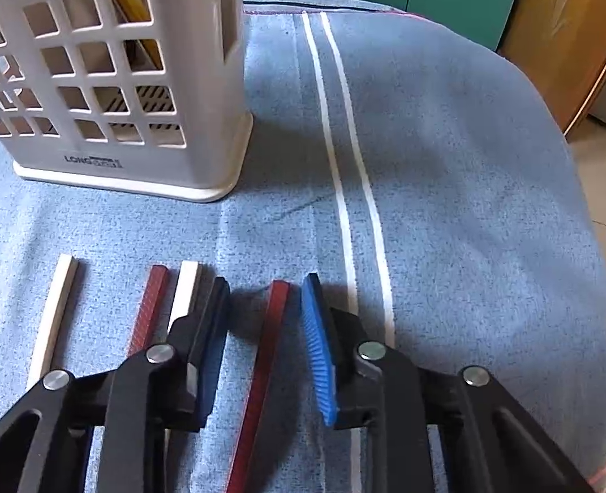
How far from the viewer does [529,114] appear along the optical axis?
19.6cm

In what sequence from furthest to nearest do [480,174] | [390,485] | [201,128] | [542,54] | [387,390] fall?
[542,54], [480,174], [201,128], [387,390], [390,485]

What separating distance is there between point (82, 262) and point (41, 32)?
0.097 m

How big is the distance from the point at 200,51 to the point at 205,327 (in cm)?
8.0

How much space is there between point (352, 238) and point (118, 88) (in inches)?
4.23

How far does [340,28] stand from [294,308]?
0.628ft

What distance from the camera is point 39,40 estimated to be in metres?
0.074

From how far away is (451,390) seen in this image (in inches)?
3.05

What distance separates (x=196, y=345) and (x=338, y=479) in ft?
0.235

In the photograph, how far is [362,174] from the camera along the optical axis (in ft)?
0.526

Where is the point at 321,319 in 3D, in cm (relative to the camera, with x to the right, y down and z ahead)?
(0.5, 2.1, 10.0)

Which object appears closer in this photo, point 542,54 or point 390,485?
point 390,485

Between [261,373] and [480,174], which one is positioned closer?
[261,373]

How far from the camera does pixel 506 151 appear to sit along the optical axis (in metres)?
0.175

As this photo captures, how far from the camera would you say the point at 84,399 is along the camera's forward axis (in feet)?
0.209

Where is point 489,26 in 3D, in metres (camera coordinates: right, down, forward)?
(0.777, -0.827, 1.039)

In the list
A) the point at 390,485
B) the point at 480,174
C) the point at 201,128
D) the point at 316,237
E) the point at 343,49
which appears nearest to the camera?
the point at 390,485

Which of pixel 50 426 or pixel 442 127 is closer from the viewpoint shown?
pixel 50 426

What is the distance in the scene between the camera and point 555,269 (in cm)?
14.4

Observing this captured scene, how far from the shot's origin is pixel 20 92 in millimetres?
97

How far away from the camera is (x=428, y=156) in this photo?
0.167 meters

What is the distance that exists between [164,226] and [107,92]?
0.063 m

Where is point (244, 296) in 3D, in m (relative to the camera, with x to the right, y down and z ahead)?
(-0.022, 0.019, 0.131)
